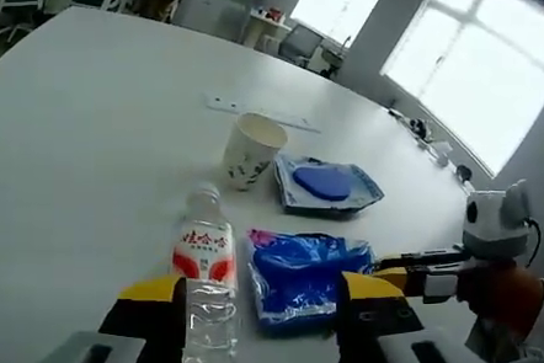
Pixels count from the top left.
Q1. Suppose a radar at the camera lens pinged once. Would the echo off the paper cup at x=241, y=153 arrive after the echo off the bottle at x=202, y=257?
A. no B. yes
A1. B. yes

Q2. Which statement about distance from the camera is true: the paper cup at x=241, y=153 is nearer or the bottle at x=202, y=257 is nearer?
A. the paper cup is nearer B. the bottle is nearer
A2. B. the bottle is nearer

